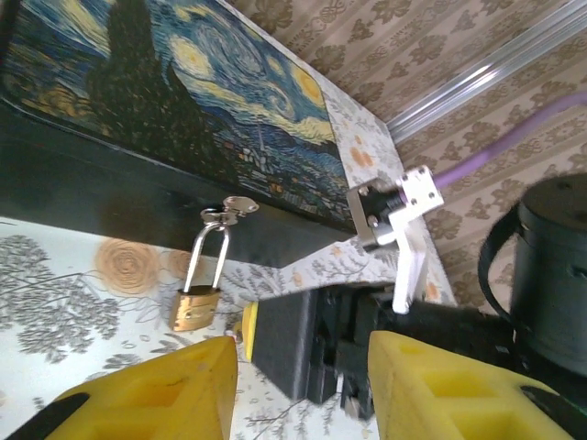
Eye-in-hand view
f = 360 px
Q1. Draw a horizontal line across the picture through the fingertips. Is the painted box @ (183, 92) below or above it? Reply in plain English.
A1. In the picture, the painted box @ (183, 92) is above the fingertips.

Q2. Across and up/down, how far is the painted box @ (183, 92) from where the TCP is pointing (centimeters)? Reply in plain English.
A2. Slide 6.6 cm to the left and 4.9 cm up.

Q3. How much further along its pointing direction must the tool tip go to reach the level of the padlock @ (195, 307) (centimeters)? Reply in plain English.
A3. 10.7 cm from the fingertips.

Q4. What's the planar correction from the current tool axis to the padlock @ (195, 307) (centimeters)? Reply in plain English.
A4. To center the padlock @ (195, 307) on the tool axis, the gripper moves 6.5 cm to the left and 7.4 cm down.

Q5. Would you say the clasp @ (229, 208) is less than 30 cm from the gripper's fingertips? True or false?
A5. true

